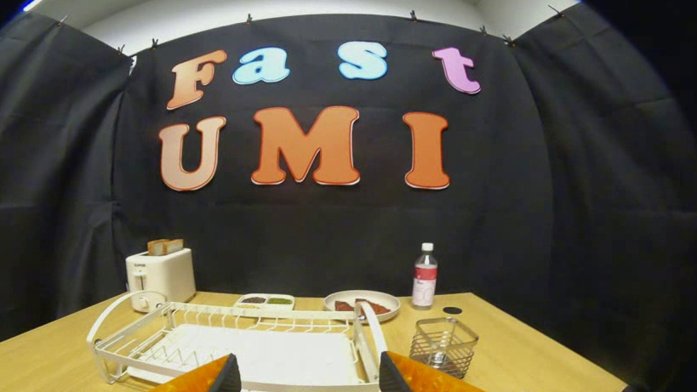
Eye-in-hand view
Say whether the spot at x=414, y=325 is located less than 880 mm from the camera that shot this. Yep.
How far does the spot at x=292, y=65 lie from the point of view of this shot? Give it in millimetres. Just the number. 929
Roughly how far is the spot at x=375, y=336 from the spot at x=414, y=325 in the actual scene? Give it in millimetres. Just the number. 330
How far is the spot at x=489, y=130 from where the picture was taken? Give it in millimetres. Just the number. 908
Please verify whether the lens is less than 2000 mm from the spot at x=138, y=232. Yep.
How far is the spot at x=489, y=130 away from the spot at x=292, y=65? Give it in millimetres. Just the number. 754
Hey, which is nearer the camera, the spot at x=221, y=319 or the spot at x=375, y=336? spot at x=375, y=336
